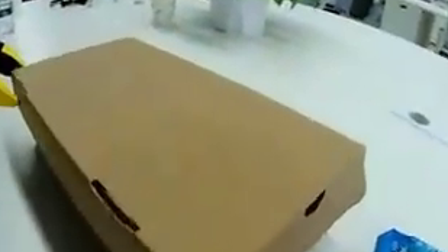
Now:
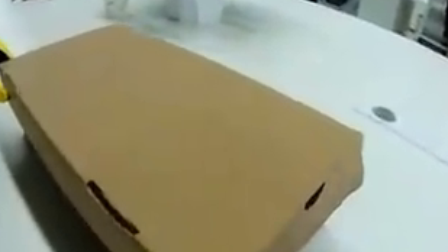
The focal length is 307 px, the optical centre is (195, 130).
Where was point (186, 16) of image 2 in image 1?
[232, 27]
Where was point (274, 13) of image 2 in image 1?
[307, 27]
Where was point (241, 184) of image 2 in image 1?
[343, 154]
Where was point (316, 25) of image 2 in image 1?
[345, 38]
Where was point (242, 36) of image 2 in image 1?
[286, 48]
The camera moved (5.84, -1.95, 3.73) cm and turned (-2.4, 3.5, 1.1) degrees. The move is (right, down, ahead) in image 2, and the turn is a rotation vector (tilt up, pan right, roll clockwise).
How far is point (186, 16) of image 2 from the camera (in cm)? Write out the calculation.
Match in image 1: (232, 27)
Lens distortion: too large to triangulate
Depth ≈ 64.0 cm
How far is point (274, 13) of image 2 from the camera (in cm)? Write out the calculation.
Match in image 1: (307, 27)
Lens distortion: too large to triangulate
Depth ≈ 77.5 cm
